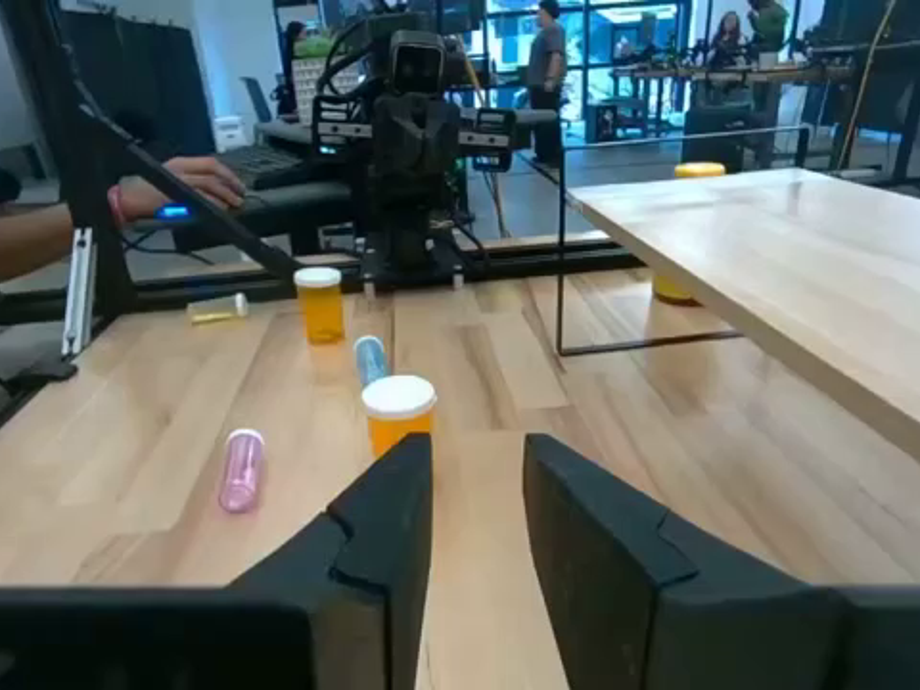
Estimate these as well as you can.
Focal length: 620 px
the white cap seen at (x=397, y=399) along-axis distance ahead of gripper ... 24.2 cm.
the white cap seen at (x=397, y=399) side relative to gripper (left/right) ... Left.
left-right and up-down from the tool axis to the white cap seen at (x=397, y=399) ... Left by 2.8 cm and down by 10.4 cm.
